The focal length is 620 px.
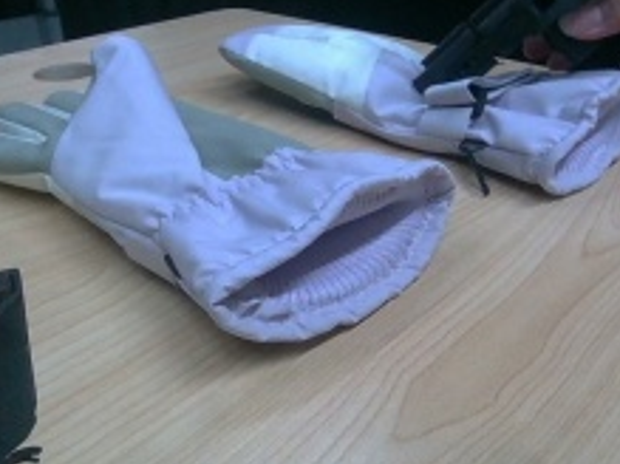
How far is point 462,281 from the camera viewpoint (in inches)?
9.16

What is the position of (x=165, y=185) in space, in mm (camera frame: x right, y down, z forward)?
(-53, -17, 223)

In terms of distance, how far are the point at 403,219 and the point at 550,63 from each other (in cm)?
18.1

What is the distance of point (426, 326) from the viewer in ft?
0.682

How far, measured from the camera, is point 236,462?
0.513 feet

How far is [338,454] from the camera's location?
160 millimetres

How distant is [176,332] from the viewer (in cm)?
20.3

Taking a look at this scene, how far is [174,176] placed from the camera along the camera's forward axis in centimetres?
22.5

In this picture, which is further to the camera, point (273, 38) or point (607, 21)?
point (273, 38)

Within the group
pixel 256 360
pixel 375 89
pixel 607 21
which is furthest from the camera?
pixel 375 89

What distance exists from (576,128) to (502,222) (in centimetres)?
6.1

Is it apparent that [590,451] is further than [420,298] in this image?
No

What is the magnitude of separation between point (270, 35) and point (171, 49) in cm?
16.4

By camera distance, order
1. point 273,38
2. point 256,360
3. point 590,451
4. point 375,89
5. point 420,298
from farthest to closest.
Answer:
point 273,38 > point 375,89 > point 420,298 > point 256,360 > point 590,451

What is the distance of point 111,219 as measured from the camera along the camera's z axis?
22.5cm

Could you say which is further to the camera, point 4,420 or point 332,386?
point 332,386

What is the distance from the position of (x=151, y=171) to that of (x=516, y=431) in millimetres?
152

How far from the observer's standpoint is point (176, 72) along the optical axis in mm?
466

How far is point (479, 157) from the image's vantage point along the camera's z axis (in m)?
0.314

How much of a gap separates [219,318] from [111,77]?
14.6 cm

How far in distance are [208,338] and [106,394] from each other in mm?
38

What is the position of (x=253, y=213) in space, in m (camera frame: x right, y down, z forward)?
(-0.019, -0.006, 0.207)

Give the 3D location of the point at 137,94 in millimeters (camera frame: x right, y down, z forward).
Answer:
(-74, -58, 261)
